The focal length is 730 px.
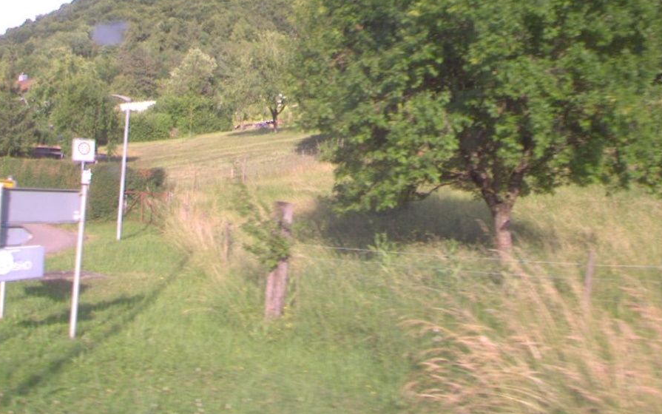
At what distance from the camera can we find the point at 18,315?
26.7 ft

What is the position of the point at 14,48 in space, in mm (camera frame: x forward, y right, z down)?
(43555, -19609, -9460)

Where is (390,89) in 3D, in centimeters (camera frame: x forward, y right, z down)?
(1025, 83, -159)

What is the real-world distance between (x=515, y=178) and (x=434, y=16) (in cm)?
325

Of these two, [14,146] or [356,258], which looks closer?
[356,258]

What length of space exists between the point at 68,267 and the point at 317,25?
6731 millimetres

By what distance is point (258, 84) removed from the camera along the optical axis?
2456 inches

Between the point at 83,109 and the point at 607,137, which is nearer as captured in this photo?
the point at 607,137

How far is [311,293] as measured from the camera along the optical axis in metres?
9.66

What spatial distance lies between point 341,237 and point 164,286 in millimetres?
4027

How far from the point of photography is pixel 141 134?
70.5 metres

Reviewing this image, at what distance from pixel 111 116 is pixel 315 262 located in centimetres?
3409

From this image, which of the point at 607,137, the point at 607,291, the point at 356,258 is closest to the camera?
the point at 607,291

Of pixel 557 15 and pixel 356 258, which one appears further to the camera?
pixel 356 258

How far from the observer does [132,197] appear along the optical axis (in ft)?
93.6

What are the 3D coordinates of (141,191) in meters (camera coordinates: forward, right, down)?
(26.93, -7.15, -0.54)

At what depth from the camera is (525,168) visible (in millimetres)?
11653

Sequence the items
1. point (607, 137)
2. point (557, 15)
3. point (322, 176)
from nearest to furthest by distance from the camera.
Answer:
point (557, 15) < point (607, 137) < point (322, 176)

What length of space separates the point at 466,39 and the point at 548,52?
62.4 inches

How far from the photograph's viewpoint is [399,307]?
27.6 feet

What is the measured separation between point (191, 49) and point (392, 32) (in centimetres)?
6912

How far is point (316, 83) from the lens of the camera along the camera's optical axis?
12.1m

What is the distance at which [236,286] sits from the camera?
10015 millimetres
